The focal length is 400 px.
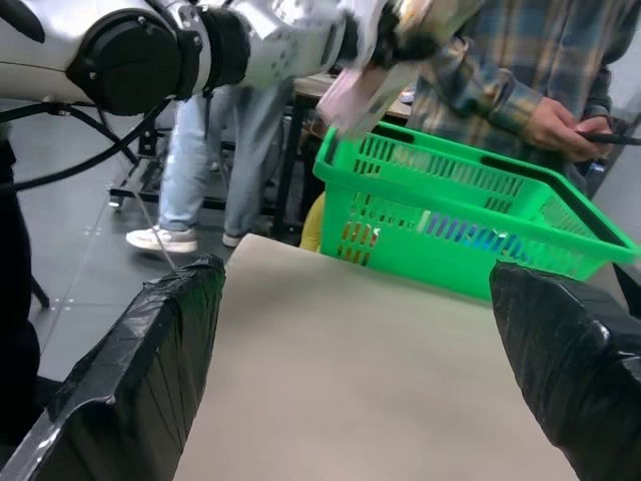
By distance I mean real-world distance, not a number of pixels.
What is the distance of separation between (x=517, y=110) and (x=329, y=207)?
453mm

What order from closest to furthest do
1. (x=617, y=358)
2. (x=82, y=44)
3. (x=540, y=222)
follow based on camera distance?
1. (x=617, y=358)
2. (x=82, y=44)
3. (x=540, y=222)

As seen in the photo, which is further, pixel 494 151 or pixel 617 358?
pixel 494 151

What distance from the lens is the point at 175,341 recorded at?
0.223 ft

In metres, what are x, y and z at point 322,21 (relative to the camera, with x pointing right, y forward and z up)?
(0.003, 0.325, 0.184)

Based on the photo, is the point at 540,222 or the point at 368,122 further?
the point at 540,222

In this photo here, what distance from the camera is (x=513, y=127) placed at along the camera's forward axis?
75.1 cm

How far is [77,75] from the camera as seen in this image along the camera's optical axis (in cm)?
22.2

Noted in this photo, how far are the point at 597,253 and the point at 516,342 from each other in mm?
490

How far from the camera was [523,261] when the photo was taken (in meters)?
0.511

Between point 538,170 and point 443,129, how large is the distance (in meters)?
0.204

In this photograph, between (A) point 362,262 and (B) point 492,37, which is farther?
(B) point 492,37

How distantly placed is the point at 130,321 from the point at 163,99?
24.1cm

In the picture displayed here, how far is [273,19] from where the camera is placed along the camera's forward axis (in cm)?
29.9

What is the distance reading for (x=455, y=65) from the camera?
2.410 feet

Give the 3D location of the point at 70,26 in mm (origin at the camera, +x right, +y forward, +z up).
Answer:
(-134, 210, 117)

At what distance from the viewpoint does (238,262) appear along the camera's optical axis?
479mm

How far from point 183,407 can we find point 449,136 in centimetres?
82.9

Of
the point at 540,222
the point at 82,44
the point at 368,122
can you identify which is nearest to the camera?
the point at 82,44

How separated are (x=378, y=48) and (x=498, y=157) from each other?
43.6 cm

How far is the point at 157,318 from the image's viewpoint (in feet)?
0.214

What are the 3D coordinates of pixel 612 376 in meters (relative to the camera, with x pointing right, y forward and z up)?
(0.045, 0.060, -0.020)

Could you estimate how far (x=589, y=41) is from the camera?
73.7 cm
